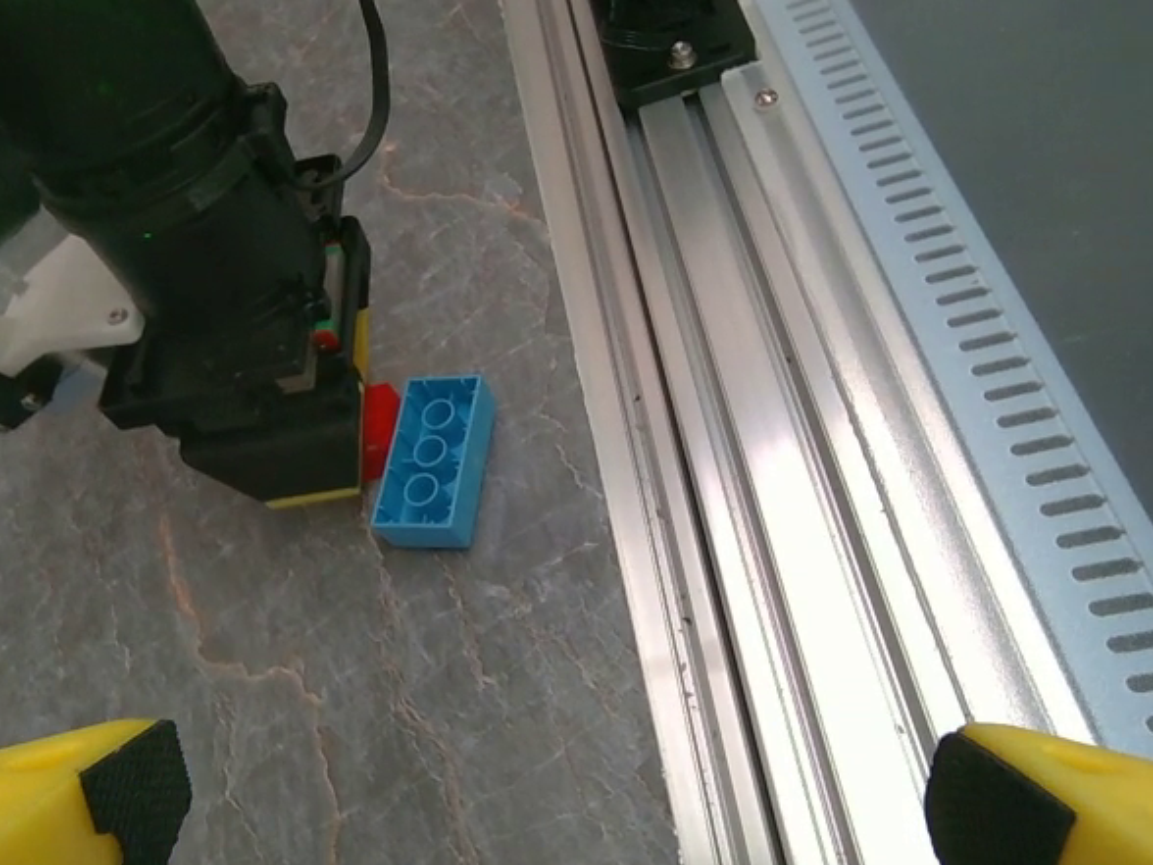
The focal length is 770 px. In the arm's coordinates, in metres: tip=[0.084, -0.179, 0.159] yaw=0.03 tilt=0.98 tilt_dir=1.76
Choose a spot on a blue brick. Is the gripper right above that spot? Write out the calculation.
Blue brick: at (434, 459)
Where the gripper would land: (683, 841)
Offset right in the picture: about -0.082 m
Offset up in the picture: about 0.133 m
Picture right, in the arm's axes = (cos(yaw), sin(yaw)) = (cos(0.03), sin(0.03)) = (1.000, 0.030)
Picture up, in the arm's axes = (-sin(yaw), cos(yaw)) = (-0.030, 1.000)
Move = offset right * picture right + offset up * picture up = -0.082 * (1.000, 0.030) + 0.133 * (-0.030, 1.000) = (-0.086, 0.131) m
Goal = tip + move = (0.084, -0.179) + (-0.086, 0.131) = (-0.002, -0.048) m
Length of the move = sqrt((-0.086)^2 + 0.131^2) = 0.157 m
Lined up (within 0.02 m)? 0.157 >= 0.02, so no
